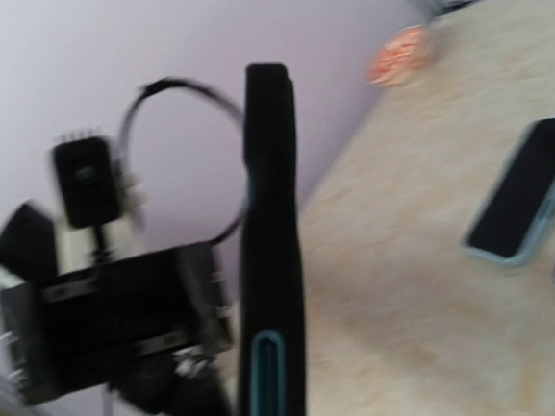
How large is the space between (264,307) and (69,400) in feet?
2.748

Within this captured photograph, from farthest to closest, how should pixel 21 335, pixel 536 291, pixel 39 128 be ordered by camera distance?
pixel 39 128, pixel 536 291, pixel 21 335

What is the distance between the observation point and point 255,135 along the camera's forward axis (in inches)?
4.49

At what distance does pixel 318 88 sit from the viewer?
85.0 cm

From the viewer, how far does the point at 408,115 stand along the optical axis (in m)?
0.702

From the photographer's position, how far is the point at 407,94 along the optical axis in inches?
29.52

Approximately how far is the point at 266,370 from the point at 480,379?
0.307m

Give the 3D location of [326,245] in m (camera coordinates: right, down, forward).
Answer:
(0.067, 0.051, 0.664)

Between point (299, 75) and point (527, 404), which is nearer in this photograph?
point (527, 404)

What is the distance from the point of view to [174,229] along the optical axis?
2.654ft

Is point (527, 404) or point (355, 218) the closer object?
point (527, 404)

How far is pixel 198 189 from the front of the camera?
31.97 inches

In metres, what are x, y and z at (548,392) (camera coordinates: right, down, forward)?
(0.174, 0.117, 0.279)

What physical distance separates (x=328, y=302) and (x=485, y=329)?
236mm

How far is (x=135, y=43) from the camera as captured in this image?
751 mm

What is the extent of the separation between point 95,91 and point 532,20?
642 mm

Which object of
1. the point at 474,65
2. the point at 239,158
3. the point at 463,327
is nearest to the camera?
the point at 463,327

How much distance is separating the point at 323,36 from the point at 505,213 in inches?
21.61

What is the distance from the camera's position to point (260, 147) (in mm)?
111

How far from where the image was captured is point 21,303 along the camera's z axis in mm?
226

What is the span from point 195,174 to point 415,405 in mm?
549

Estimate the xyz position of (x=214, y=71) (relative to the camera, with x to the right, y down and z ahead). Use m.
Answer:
(-0.103, -0.227, 0.794)
